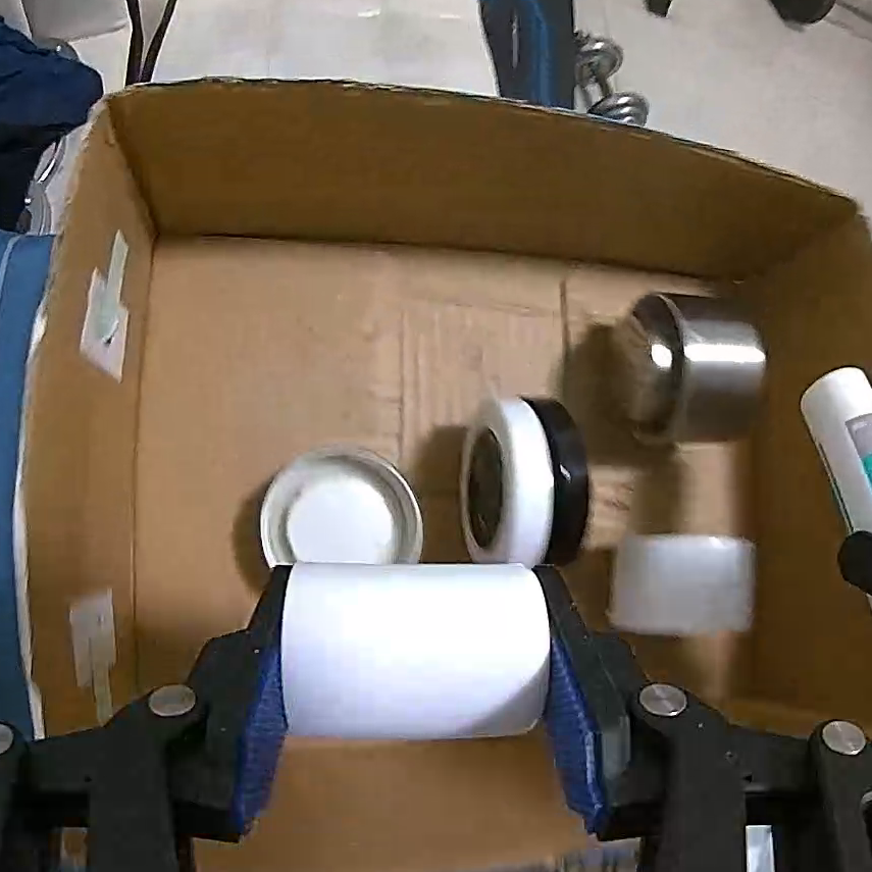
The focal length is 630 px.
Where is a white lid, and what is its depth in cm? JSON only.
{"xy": [341, 520], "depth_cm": 25.0}
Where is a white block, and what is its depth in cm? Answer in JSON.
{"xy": [682, 586], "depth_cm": 23.5}
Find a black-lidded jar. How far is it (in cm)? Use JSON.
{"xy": [525, 484], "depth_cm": 22.2}
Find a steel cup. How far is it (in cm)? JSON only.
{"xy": [702, 365], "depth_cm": 24.1}
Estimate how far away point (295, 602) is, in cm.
10.1
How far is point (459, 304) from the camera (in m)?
0.302
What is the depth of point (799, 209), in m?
0.248
